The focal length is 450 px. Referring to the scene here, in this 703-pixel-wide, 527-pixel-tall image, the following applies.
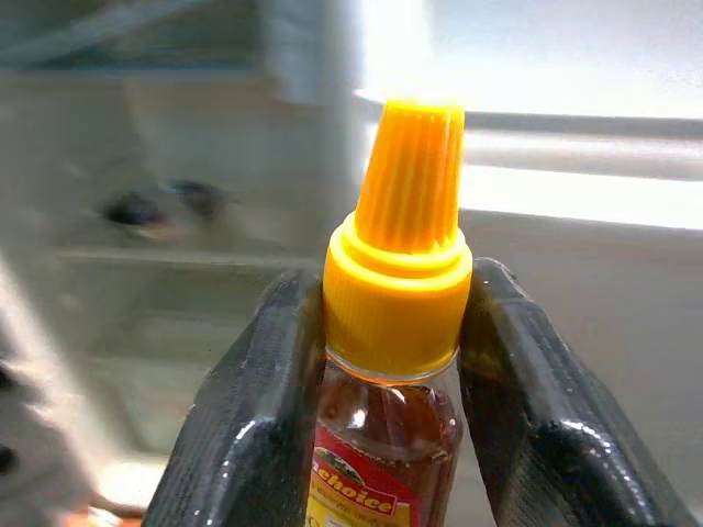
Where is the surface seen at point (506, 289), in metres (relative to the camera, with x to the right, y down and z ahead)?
(0.027, 0.006, 0.078)

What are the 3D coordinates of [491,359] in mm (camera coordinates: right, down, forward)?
(23, 17, 73)

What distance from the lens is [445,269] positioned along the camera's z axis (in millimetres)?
74

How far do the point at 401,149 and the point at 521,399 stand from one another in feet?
0.131

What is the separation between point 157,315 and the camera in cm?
78.6

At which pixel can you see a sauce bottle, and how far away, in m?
[397,284], 0.072 m

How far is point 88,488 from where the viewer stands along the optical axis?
0.692m

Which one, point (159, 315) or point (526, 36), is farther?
point (159, 315)

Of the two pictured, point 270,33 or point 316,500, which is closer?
point 316,500

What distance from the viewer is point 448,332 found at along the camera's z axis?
8.1cm

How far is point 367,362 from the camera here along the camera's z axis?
82 mm

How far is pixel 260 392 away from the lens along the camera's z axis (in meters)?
0.060

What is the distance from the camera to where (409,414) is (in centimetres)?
8.7

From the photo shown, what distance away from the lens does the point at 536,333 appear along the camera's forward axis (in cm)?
6.8

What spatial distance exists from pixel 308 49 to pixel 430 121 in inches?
14.80

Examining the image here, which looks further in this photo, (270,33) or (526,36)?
(270,33)

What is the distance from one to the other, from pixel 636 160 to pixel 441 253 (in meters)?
0.221

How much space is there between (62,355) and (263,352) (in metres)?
0.662
